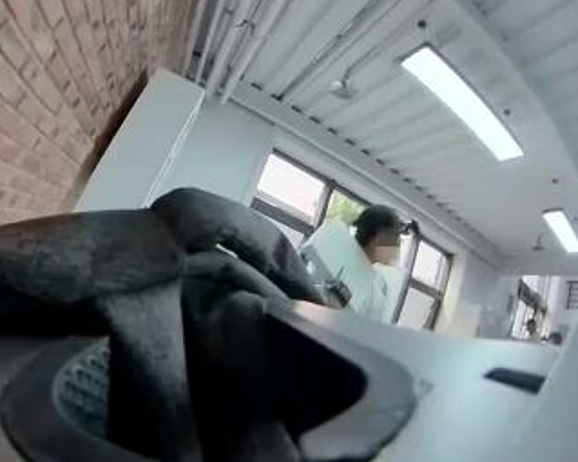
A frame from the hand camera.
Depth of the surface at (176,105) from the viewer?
Around 107.8 cm.
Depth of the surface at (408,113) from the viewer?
Around 233.5 cm.
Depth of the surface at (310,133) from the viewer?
Around 286.7 cm.
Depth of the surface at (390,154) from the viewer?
Around 309.8 cm.
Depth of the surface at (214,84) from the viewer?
Around 204.2 cm.
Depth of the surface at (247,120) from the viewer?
Around 260.8 cm.
